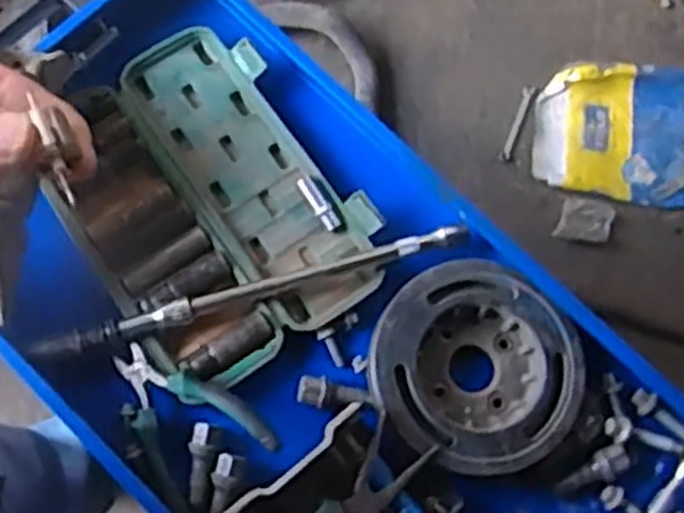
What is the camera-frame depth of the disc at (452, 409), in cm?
68.8
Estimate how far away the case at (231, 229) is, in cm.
73.1
